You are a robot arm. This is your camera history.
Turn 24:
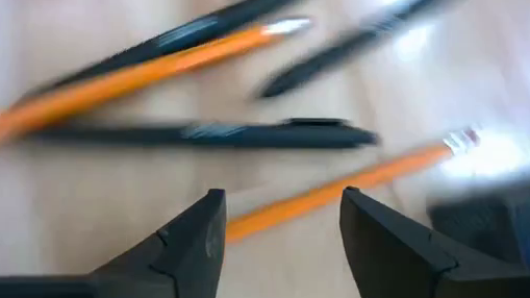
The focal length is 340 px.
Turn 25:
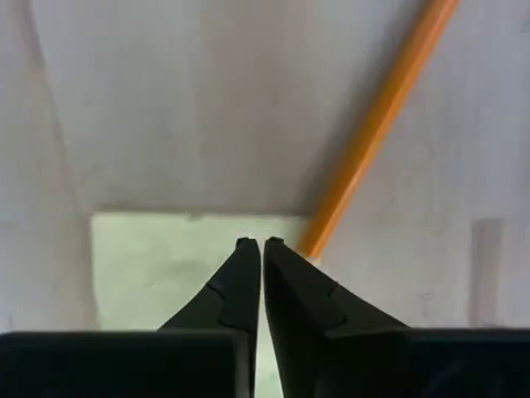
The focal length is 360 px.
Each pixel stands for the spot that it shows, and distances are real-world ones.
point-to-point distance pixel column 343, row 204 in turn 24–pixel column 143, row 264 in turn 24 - 6.4 cm
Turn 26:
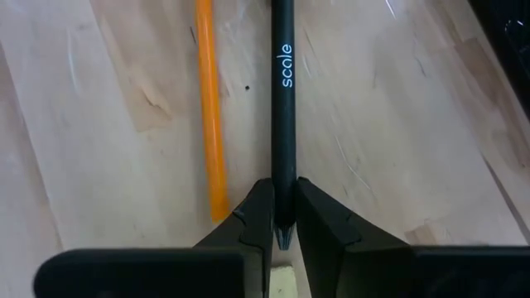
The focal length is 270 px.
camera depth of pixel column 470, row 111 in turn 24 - 19.0 cm
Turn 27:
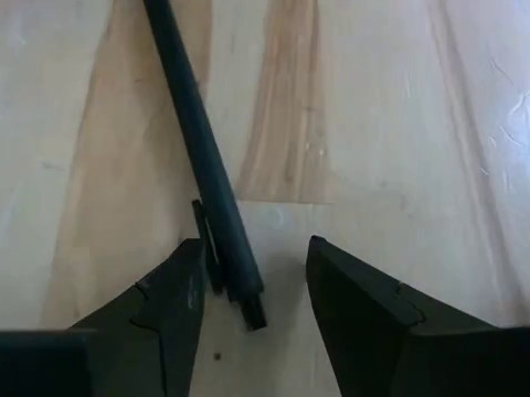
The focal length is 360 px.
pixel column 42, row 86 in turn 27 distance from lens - 12.2 cm
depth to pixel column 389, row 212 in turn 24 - 8.8 cm
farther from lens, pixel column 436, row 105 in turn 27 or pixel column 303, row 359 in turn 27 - pixel column 436, row 105 in turn 27
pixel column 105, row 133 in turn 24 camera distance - 12.1 cm
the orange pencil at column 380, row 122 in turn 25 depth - 11.8 cm
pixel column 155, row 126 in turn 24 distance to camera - 12.8 cm
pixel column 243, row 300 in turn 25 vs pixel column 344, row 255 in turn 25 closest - pixel column 243, row 300 in turn 25
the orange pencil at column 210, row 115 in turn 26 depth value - 11.2 cm
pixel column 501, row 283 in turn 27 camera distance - 12.3 cm
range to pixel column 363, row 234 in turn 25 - 12.8 cm
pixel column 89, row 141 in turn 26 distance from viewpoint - 11.4 cm
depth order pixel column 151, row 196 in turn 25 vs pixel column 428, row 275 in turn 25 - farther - pixel column 428, row 275 in turn 25
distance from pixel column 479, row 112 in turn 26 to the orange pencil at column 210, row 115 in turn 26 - 11.5 cm
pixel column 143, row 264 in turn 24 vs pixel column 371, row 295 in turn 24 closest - pixel column 143, row 264 in turn 24
